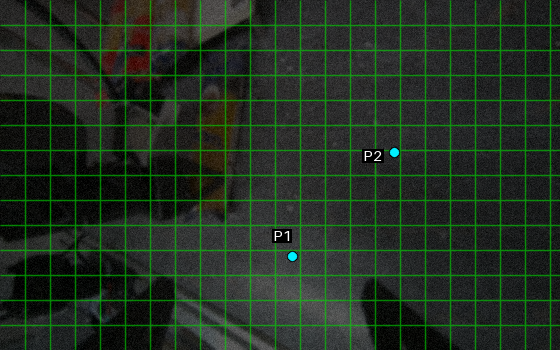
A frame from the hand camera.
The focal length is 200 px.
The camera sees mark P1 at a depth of 0.250 m.
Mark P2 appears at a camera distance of 0.218 m.
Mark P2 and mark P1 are 0.166 m apart.
